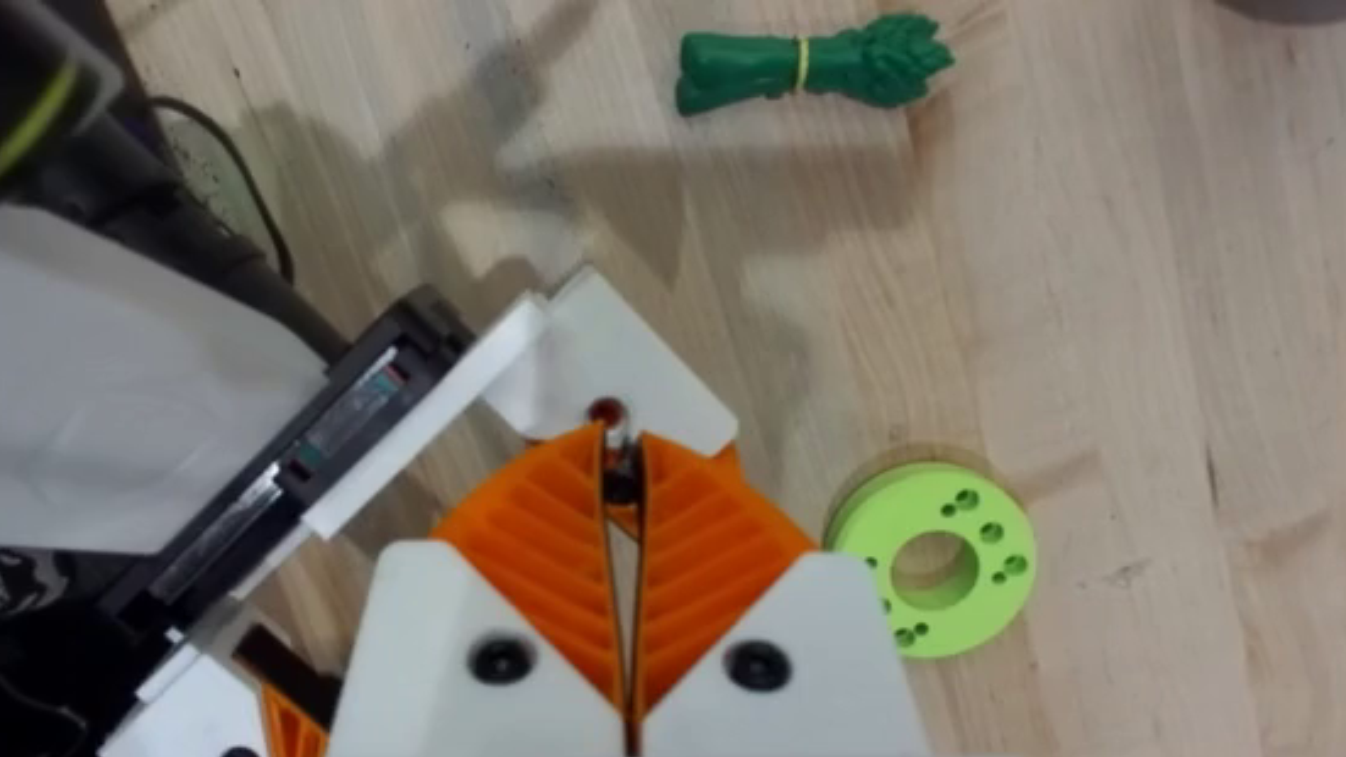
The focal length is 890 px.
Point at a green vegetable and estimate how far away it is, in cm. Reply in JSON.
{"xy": [814, 62], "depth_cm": 32.6}
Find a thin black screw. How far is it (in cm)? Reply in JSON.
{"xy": [616, 457], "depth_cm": 18.6}
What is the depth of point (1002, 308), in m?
0.375
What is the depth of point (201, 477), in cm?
18.5
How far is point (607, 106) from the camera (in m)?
0.358
